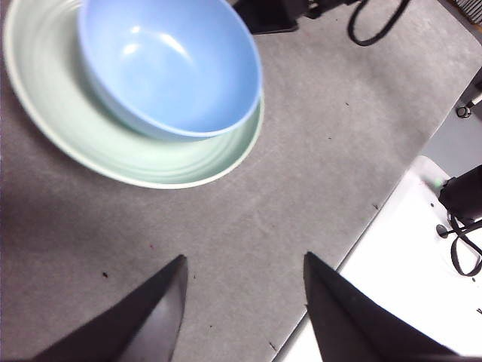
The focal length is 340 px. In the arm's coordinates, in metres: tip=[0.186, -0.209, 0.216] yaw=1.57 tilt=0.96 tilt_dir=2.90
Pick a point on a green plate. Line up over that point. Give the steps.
Green plate: pixel (151, 161)
Going straight down, the gripper lands at: (169, 338)
Offset right in the picture ≈ -0.038 m
Offset up in the picture ≈ 0.145 m
Picture right, in the arm's axes = (cos(yaw), sin(yaw)) = (cos(1.57), sin(1.57)) = (0.001, 1.000)
Picture up, in the arm's axes = (-sin(yaw), cos(yaw)) = (-1.000, 0.001)
Move = offset right * picture right + offset up * picture up = -0.038 * (0.001, 1.000) + 0.145 * (-1.000, 0.001) = (-0.145, -0.038) m
Target = tip + move = (0.186, -0.209) + (-0.145, -0.038) = (0.041, -0.247) m
Length of the move = sqrt((-0.145)^2 + (-0.038)^2) = 0.150 m
Lined up to begin with (within 0.02 m)? 0.150 >= 0.02, so no
